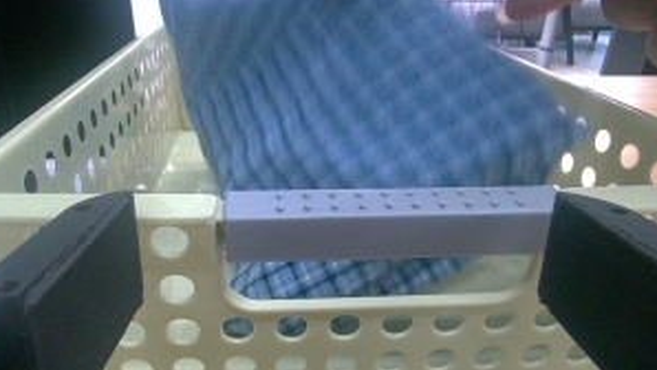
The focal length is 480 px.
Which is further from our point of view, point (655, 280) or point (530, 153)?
point (530, 153)

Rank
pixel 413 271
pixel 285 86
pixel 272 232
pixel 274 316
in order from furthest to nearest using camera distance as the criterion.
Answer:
pixel 285 86 → pixel 413 271 → pixel 274 316 → pixel 272 232

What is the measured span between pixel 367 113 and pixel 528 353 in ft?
0.322

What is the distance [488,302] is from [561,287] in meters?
0.055

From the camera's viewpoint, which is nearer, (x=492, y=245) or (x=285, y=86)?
(x=492, y=245)

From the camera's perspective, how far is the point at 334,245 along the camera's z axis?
4.46 inches

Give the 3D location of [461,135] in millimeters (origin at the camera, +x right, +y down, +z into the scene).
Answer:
(47, -18, 173)

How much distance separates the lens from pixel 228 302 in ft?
0.425

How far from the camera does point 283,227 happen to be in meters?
0.110

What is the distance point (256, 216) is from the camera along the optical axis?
10.9cm

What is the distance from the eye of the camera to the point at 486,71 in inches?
7.24

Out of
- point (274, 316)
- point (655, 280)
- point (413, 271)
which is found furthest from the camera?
point (413, 271)

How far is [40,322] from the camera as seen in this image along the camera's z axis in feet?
0.190

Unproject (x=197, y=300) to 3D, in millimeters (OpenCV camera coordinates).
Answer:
(-36, 32, 128)

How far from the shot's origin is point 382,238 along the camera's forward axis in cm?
11.4

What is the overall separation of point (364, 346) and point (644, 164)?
0.394ft

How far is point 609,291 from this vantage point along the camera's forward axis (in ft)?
0.251

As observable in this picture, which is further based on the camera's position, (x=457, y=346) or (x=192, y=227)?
(x=457, y=346)

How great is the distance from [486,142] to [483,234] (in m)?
0.064

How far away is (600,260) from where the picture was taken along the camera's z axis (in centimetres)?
7.9

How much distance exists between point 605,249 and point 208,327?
10.0cm

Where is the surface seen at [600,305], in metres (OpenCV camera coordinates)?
(0.043, 0.019, 0.078)

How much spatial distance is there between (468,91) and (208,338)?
12.5cm
